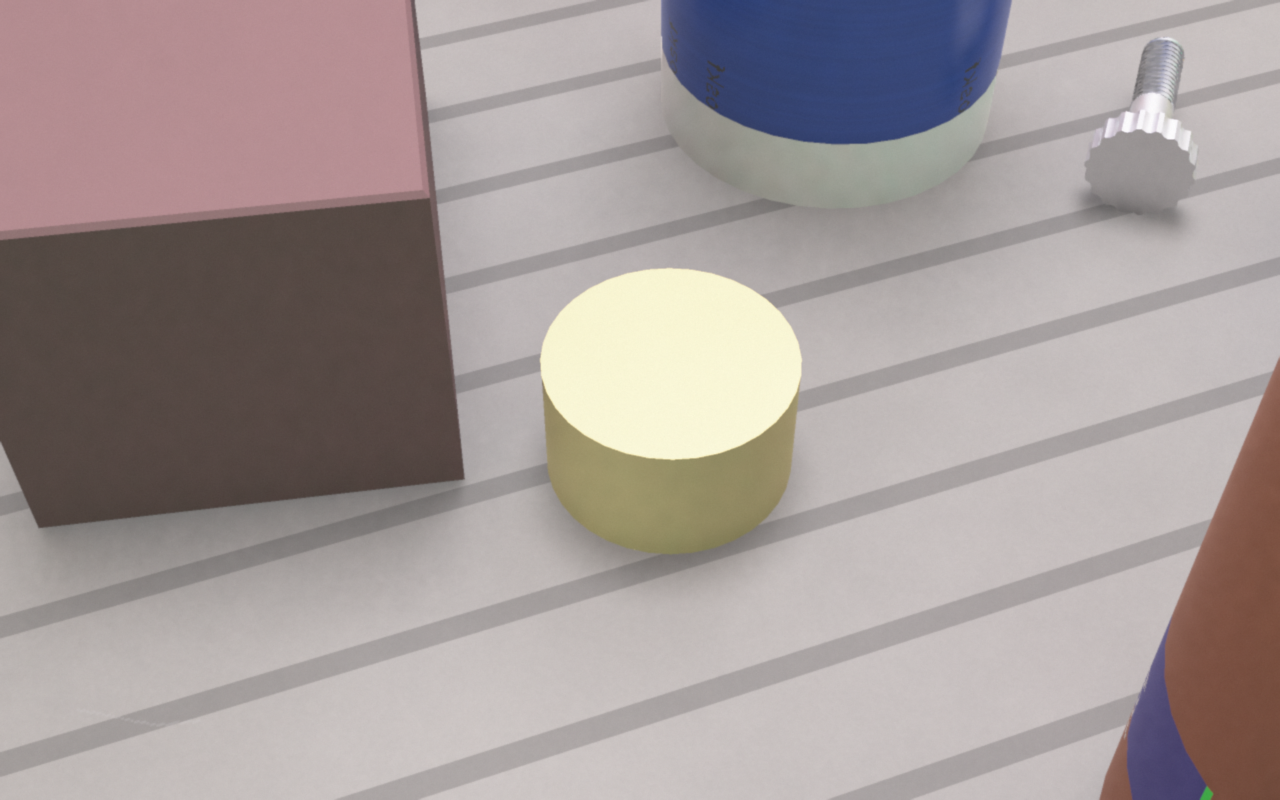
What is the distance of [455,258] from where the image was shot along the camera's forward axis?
29.6cm

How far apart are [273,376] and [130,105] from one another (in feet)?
0.138

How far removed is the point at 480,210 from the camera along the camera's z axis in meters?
0.304

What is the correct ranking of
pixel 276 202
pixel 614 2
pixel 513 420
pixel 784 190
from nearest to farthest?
pixel 276 202
pixel 513 420
pixel 784 190
pixel 614 2

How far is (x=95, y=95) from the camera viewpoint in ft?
0.758

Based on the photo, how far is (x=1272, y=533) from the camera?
0.156 metres

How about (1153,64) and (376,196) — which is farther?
(1153,64)

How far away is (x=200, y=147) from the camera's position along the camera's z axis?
0.223 metres

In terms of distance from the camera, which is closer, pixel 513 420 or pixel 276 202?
pixel 276 202

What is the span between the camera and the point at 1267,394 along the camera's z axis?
6.37 inches

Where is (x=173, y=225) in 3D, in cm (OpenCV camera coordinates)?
(-6.0, -2.2, 21.5)

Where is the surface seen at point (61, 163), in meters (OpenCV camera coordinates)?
(-0.077, -0.031, 0.221)

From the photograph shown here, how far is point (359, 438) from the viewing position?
0.251m

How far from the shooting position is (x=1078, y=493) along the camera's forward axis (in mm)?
261

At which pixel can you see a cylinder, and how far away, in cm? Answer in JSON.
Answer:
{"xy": [670, 409], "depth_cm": 24.2}

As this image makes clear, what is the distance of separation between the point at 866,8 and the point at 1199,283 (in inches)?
3.04

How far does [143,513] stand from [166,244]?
0.056m

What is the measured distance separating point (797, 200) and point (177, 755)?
0.146 metres
